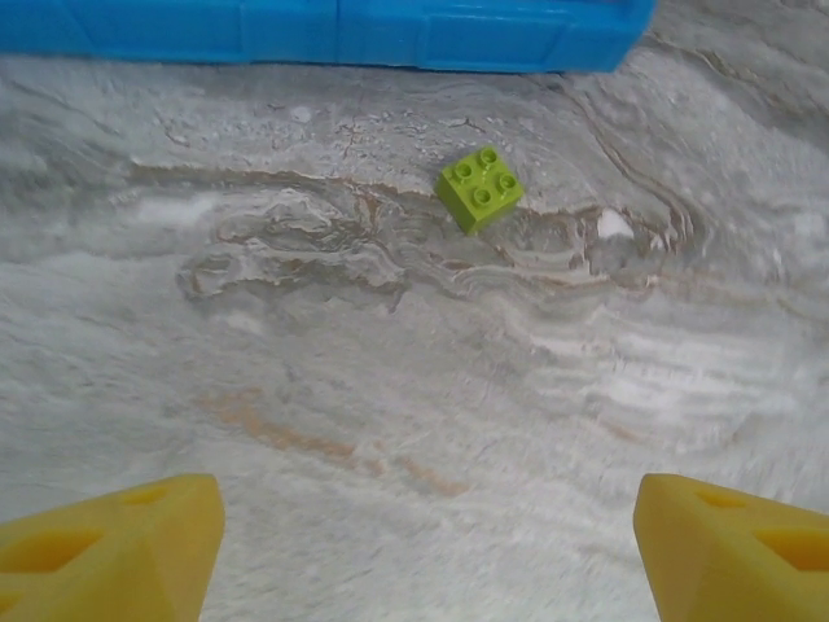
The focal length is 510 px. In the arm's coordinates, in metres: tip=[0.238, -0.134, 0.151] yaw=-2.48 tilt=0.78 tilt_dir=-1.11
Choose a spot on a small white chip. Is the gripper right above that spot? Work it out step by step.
Small white chip: pixel (610, 224)
Going straight down, the gripper lands at: (367, 488)
Error right in the picture: about 0.131 m
Error up in the picture: about 0.137 m
Picture right, in the arm's axes = (cos(yaw), sin(yaw)) = (cos(-2.48), sin(-2.48)) = (-0.789, -0.614)
Picture up, in the arm's axes = (-sin(yaw), cos(yaw)) = (0.614, -0.789)
Move = error right * picture right + error up * picture up = 0.131 * (-0.789, -0.614) + 0.137 * (0.614, -0.789) = (-0.019, -0.189) m
Goal = tip + move = (0.238, -0.134) + (-0.019, -0.189) = (0.219, -0.323) m
Distance to move = sqrt((-0.019)^2 + (-0.189)^2) = 0.190 m
Lined up (within 0.02 m)? 0.190 >= 0.02, so no
